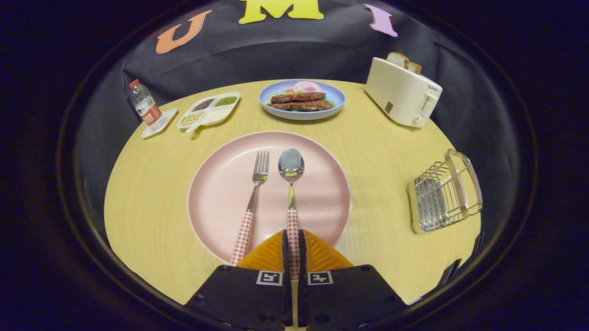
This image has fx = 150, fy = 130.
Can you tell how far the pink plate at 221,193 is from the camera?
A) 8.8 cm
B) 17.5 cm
B)

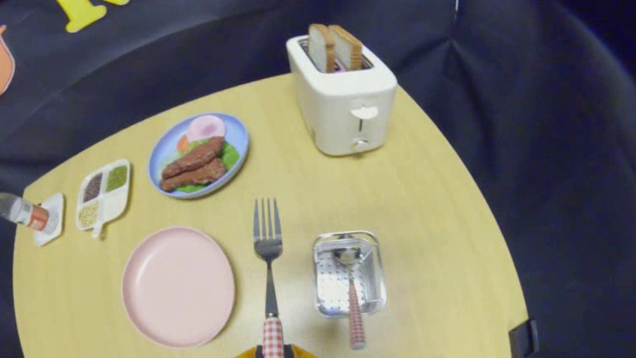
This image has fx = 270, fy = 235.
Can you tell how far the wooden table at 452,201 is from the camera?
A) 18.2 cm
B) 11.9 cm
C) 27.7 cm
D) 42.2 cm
D)

